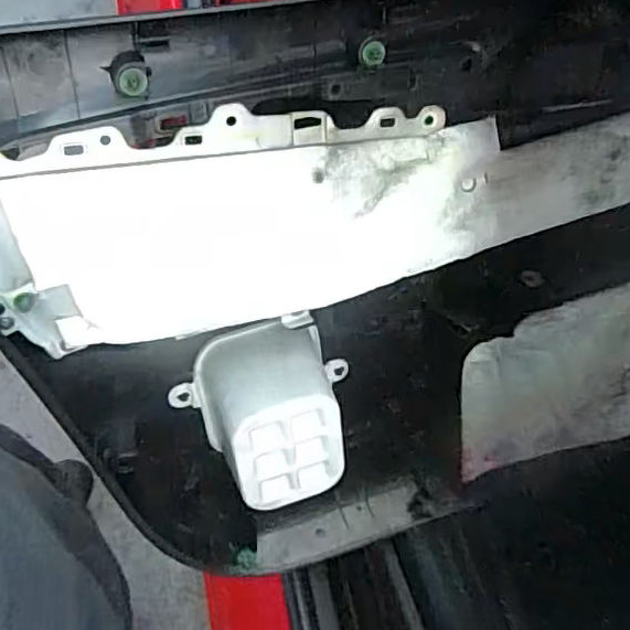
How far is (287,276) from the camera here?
51.3 centimetres

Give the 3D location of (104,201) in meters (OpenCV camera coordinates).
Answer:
(-0.156, -0.085, 0.440)

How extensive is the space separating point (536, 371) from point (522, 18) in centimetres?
35.9

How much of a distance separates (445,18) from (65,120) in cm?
29.5

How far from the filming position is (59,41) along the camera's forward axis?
1.202 ft

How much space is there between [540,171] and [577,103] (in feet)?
0.25

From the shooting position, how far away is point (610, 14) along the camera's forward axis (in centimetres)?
53.0

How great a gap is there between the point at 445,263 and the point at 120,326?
277 millimetres

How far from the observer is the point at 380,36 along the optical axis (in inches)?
17.25

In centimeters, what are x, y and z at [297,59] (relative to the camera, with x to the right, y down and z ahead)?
(-1.3, -19.1, 44.1)

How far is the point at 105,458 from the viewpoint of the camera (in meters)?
0.62

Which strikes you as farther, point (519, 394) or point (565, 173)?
point (519, 394)

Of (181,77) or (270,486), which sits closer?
(181,77)

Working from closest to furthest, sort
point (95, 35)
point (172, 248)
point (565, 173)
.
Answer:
point (95, 35) < point (172, 248) < point (565, 173)

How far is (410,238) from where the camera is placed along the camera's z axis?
525 millimetres

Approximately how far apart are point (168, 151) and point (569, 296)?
1.428 feet

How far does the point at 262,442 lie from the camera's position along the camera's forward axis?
576 mm

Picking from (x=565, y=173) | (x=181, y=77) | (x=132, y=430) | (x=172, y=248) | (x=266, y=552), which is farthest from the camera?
(x=266, y=552)

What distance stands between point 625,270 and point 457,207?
243mm

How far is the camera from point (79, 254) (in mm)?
459

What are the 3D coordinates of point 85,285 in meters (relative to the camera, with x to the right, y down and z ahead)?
(-0.179, -0.025, 0.472)

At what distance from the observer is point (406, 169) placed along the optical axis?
50.8cm

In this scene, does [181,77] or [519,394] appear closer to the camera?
[181,77]
